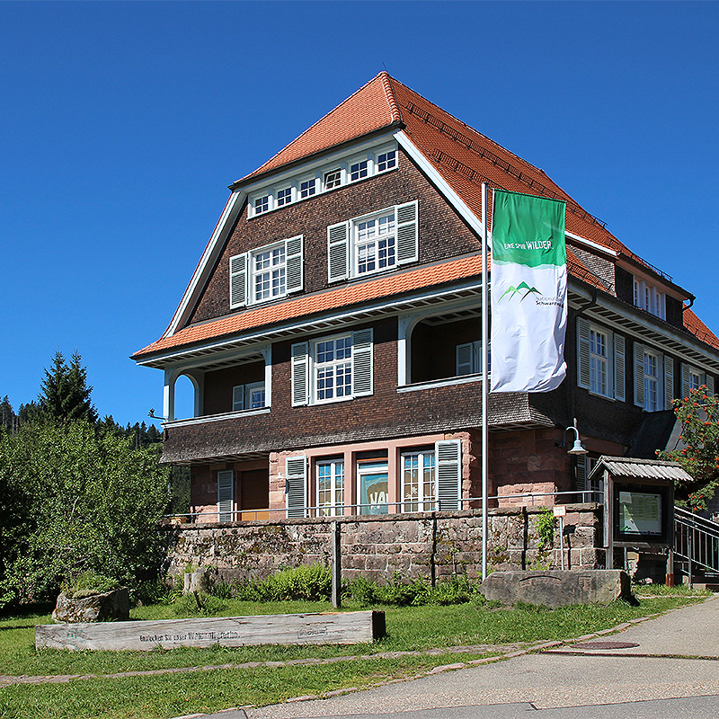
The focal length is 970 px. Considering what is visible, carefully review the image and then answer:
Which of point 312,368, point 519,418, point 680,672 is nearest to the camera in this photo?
point 680,672

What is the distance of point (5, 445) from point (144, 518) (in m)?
4.09

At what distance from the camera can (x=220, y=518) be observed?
98.5ft

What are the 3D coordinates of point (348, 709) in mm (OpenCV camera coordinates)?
(-97, 3034, 8422)

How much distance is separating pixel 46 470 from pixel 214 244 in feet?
30.0

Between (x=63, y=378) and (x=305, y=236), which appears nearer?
(x=305, y=236)

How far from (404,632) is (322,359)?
14252mm

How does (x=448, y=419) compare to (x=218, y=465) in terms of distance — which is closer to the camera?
(x=448, y=419)

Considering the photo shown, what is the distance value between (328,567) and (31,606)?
831cm

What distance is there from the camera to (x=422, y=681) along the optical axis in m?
9.58

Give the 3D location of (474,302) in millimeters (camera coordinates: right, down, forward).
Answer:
(2821, -1394, 23734)

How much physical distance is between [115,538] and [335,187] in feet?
38.1

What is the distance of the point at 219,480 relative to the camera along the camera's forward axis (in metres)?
30.3

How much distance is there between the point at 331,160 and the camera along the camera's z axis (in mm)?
28391

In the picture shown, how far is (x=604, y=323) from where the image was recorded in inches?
1019

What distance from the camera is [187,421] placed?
97.4 ft

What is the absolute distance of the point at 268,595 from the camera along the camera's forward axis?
22.2m

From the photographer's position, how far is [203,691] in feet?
31.2

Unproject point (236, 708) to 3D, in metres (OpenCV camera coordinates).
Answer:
(-1.10, 3.14, 8.75)

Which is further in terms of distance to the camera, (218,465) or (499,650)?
(218,465)

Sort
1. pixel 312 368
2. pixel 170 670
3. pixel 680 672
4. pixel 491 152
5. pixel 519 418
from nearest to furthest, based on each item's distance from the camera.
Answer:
1. pixel 680 672
2. pixel 170 670
3. pixel 519 418
4. pixel 312 368
5. pixel 491 152

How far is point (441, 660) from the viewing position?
10.8 meters

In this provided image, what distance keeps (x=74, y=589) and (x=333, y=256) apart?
11.5 meters
